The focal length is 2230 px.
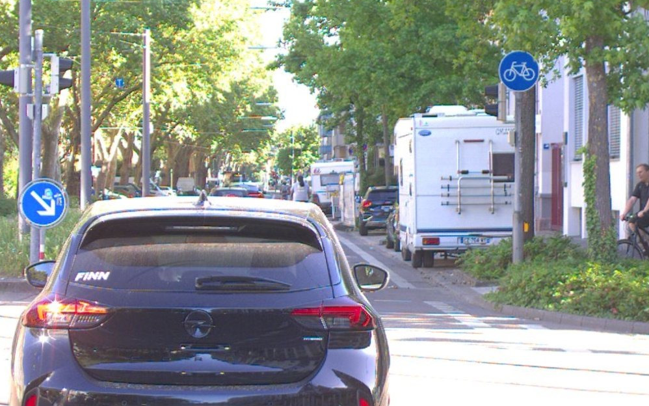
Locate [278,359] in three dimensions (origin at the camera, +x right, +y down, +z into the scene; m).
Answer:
(-0.19, 0.63, 9.02)

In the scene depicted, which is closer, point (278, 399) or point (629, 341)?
point (278, 399)

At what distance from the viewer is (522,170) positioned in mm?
40264

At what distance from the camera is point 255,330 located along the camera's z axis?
8.99 metres

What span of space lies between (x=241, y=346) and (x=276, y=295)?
317 mm

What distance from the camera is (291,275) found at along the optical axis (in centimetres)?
923

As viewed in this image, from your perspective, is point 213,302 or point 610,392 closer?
point 213,302

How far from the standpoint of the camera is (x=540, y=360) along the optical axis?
18723mm

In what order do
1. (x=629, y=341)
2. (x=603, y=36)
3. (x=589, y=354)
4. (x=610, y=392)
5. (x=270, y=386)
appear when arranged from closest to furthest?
(x=270, y=386), (x=610, y=392), (x=589, y=354), (x=629, y=341), (x=603, y=36)

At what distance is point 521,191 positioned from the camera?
40.5 m

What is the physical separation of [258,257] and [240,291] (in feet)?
1.00

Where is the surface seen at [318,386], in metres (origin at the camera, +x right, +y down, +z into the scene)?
(-0.02, 0.74, 9.05)

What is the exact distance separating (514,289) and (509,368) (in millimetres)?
11206

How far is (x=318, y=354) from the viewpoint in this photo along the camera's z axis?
9047 millimetres

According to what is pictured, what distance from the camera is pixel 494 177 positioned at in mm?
40414

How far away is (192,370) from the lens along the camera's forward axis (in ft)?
29.6

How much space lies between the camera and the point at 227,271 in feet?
30.4

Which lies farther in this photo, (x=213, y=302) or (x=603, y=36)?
(x=603, y=36)

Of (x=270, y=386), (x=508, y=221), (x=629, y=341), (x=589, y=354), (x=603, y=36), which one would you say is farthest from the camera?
(x=508, y=221)

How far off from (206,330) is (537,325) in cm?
1531

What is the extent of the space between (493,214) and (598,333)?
17.7 m

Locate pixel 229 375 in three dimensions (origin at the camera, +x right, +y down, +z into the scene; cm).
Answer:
(-37, 67, 873)

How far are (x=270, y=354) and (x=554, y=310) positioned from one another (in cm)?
1772
